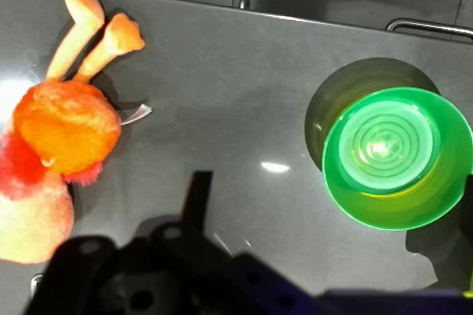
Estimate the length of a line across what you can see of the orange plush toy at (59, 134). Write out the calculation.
Real span ≈ 22.6 cm
Endpoints: (2, 257), (114, 16)
Span in pixels = sqrt((114 - 2)^2 + (257 - 16)^2) = 266 px
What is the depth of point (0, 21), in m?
0.41
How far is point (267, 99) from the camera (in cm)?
41.3
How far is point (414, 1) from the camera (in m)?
1.31
